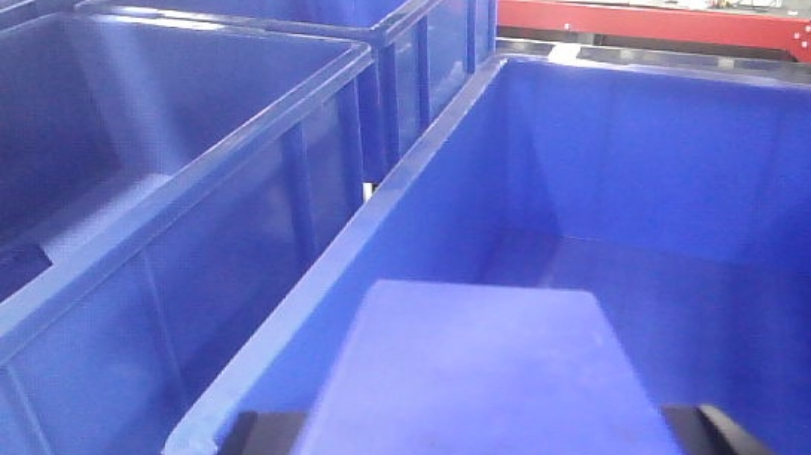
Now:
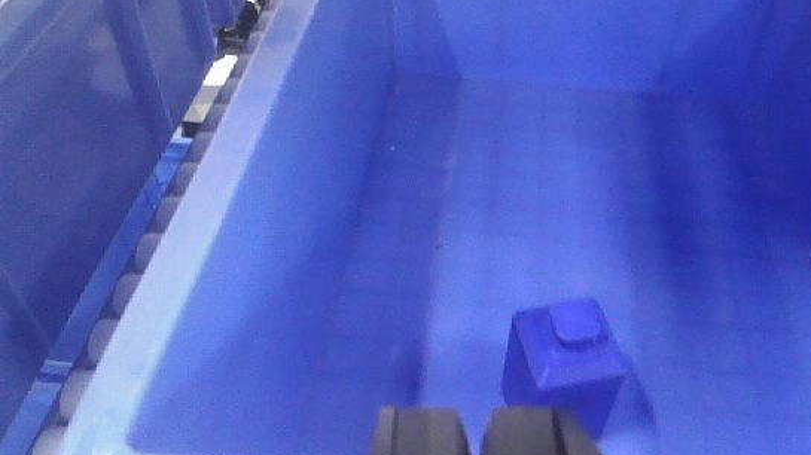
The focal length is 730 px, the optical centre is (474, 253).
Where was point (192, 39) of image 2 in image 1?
[348, 193]
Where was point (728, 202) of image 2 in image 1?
[796, 366]
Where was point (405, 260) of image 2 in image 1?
hidden
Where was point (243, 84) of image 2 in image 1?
[358, 214]
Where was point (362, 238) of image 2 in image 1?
hidden
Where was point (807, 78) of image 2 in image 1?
out of view
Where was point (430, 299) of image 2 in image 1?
hidden
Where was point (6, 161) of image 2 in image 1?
[187, 260]
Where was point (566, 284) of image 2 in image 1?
hidden
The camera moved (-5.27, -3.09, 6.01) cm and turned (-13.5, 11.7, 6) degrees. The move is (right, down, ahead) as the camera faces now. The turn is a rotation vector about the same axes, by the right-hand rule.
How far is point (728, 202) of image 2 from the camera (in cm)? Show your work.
Match in image 1: (796, 366)
Lens distortion: small
With the camera's turn undone = (796, 366) rotated by (13.5, -11.7, -6) degrees = (630, 167)
Disparity in x = 630 - 728 = -98 px
Pixels from centre = 630 - 474 = 156 px
Depth = (focal length · move right - pixels from centre · move ahead) / disparity = (730 · (-5.27) - 156 · 6.01) / (-98) = (-3847.1 - 937.56) / (-98) = -4784.66 / (-98) = 48.8 cm
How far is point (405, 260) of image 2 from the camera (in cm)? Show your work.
Match in image 1: hidden, so can't triangulate
Estimated depth ≈ 43.7 cm
